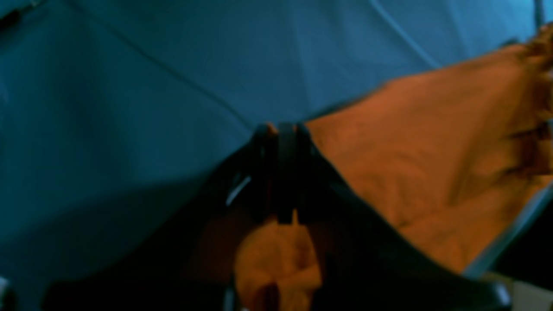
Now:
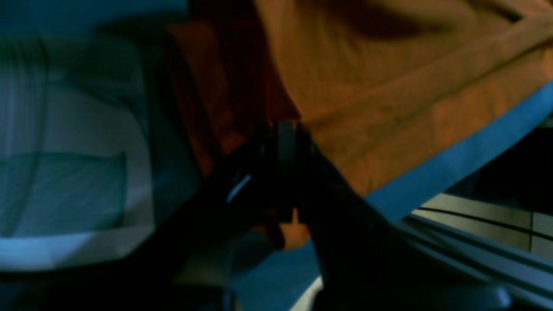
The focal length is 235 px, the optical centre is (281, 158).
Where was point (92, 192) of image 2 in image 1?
out of view
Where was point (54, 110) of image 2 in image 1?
out of view
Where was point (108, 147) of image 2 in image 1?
out of view
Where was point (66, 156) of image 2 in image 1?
out of view
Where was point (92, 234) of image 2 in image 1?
out of view
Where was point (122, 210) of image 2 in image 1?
out of view
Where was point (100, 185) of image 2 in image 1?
out of view
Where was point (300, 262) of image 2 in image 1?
out of view
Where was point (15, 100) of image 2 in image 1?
out of view
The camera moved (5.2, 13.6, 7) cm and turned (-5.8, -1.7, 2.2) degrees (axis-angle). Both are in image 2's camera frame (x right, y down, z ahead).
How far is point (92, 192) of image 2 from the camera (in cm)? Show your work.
Match in image 1: out of view, so can't triangulate
Estimated depth: about 11.1 cm
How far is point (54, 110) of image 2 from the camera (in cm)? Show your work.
Match in image 1: out of view, so can't triangulate
Estimated depth: about 10.2 cm
